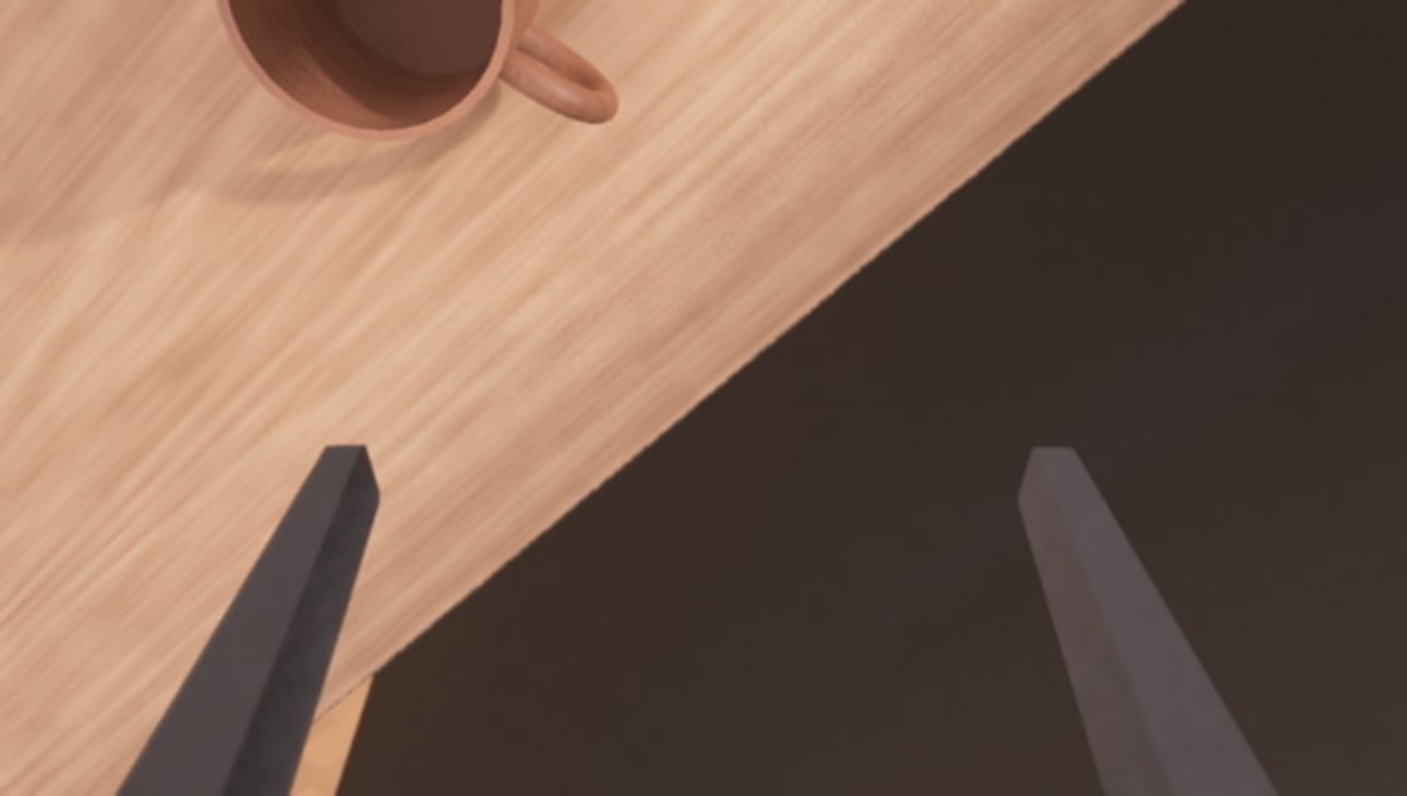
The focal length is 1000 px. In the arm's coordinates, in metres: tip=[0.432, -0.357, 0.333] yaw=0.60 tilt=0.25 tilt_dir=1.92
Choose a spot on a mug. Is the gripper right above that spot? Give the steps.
Mug: at (408, 62)
Going straight down, the gripper lands at: (648, 38)
Gap right in the image ≈ -0.086 m
Gap up in the image ≈ -0.008 m
Image right, in the arm's axes = (cos(yaw), sin(yaw)) = (cos(0.60), sin(0.60)) = (0.825, 0.565)
Image up, in the arm's axes = (-sin(yaw), cos(yaw)) = (-0.565, 0.825)
Move = gap right × image right + gap up × image up = -0.086 × (0.825, 0.565) + (-0.008) × (-0.565, 0.825) = (-0.066, -0.055) m
New position = tip + move = (0.432, -0.357) + (-0.066, -0.055) = (0.366, -0.412) m
Length of the move = √((-0.066)² + (-0.055)²) = 0.086 m
Lined up (within 0.02 m)? 0.086 ≥ 0.02, so no
